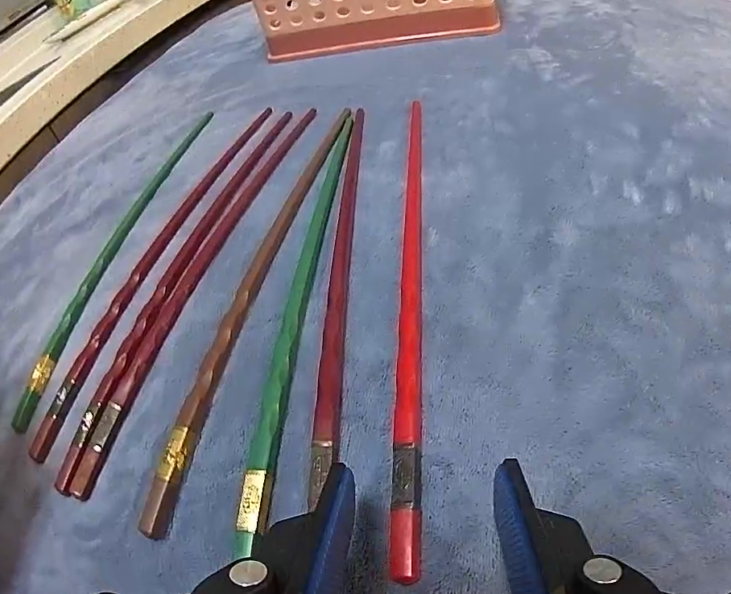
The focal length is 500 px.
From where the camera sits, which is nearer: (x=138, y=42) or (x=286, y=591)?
(x=286, y=591)

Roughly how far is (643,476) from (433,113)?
213 millimetres

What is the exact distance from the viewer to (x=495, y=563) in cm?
11.5

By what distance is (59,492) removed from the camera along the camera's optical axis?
0.159 m

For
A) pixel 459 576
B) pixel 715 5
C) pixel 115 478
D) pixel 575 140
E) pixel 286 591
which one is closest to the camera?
pixel 286 591

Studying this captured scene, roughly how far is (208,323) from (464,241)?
10.8 centimetres

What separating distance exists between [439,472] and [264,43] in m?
0.424

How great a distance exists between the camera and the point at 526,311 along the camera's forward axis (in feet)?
0.539

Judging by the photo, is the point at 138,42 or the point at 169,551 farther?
the point at 138,42

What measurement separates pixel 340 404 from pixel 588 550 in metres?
0.096

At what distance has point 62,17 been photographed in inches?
33.95

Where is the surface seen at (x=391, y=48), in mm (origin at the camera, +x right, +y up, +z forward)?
(15, 187, 342)

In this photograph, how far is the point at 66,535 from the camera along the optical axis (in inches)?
5.86

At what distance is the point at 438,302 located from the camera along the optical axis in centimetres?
17.6

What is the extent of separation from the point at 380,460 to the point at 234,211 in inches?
5.79

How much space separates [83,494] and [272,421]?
0.274 ft

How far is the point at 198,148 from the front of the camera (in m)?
0.302

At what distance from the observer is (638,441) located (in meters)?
0.125

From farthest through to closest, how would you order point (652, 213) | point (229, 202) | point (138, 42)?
point (138, 42)
point (229, 202)
point (652, 213)

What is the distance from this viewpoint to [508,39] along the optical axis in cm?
31.9

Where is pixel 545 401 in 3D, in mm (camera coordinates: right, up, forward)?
(54, -31, 142)

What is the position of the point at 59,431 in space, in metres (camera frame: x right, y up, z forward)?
(-0.133, -0.052, 0.179)

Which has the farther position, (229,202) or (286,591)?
(229,202)
